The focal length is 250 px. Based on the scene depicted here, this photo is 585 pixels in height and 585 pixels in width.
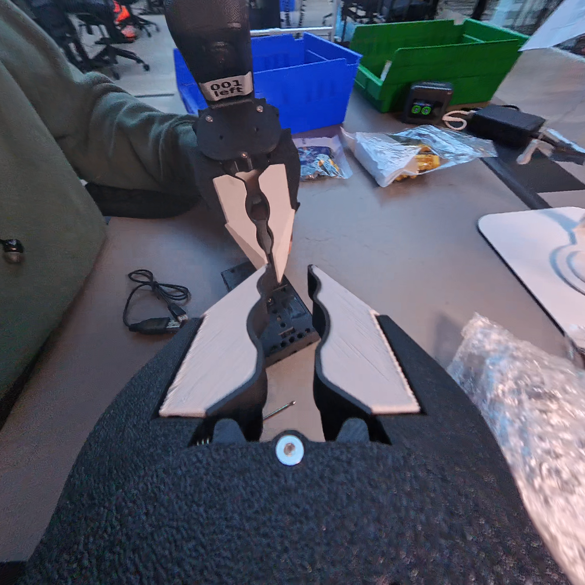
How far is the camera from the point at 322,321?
10.0 centimetres

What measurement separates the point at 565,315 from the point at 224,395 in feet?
1.09

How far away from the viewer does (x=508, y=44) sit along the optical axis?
1.515 feet

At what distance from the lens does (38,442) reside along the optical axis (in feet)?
0.61

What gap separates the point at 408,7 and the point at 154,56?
3.09 metres

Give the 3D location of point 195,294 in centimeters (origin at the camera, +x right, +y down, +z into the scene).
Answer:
(-10.5, 0.2, 26.5)

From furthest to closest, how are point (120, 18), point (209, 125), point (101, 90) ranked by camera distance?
point (120, 18)
point (101, 90)
point (209, 125)

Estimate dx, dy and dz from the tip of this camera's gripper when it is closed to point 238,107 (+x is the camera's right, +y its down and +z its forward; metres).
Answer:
(-0.046, -0.144, 0.057)

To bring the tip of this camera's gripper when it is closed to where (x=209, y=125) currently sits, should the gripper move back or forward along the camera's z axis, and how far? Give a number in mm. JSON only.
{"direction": "forward", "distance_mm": 55}

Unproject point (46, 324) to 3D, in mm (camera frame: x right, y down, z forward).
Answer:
(-227, 30, 226)

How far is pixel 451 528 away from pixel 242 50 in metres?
0.23

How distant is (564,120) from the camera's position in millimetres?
2034

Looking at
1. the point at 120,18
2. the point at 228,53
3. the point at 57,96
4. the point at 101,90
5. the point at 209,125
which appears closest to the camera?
the point at 228,53

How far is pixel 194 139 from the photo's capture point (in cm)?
27.7

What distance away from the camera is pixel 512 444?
0.15 meters

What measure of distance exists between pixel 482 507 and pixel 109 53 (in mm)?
4692

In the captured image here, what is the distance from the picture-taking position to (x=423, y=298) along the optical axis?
258mm

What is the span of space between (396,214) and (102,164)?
399 mm

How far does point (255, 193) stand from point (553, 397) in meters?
0.28

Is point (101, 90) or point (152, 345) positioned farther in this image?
point (101, 90)

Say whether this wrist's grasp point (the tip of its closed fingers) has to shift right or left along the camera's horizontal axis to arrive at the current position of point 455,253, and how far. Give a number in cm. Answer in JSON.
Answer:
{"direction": "right", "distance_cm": 19.5}

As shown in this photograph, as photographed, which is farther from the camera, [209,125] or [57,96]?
[57,96]

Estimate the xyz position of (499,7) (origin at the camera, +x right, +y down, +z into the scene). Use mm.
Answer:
(3372, -4645, 4004)

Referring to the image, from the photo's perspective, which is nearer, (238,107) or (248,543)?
(248,543)

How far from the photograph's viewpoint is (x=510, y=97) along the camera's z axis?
2.32 m

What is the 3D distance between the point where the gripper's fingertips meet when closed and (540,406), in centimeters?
18.6

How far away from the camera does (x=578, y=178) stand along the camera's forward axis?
0.38 metres
